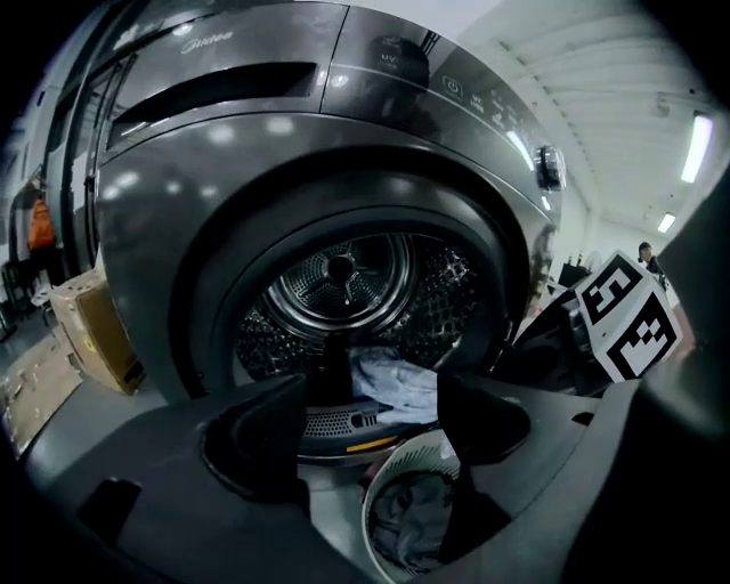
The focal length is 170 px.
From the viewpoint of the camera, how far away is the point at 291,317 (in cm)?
59.0

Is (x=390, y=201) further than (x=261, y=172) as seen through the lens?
Yes

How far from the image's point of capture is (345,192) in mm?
99

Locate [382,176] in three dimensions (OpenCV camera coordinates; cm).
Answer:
(0.8, -7.6, 10.0)

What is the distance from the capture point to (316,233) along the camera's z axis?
110mm

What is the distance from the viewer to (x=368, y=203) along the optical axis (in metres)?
0.108

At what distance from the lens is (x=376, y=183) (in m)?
0.102

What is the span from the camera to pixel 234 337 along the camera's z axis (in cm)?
12.5

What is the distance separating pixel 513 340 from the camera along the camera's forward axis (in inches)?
9.67

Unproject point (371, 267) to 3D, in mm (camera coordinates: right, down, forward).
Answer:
(5, -91, 632)

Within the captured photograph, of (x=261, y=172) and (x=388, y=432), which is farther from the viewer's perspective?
(x=388, y=432)

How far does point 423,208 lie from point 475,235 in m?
0.068

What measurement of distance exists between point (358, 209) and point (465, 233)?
0.343ft

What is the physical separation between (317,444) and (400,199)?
36.5cm

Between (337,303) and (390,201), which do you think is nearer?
(390,201)

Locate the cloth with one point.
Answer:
(394, 382)

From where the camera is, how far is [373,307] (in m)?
0.691

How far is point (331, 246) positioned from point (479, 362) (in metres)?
0.304
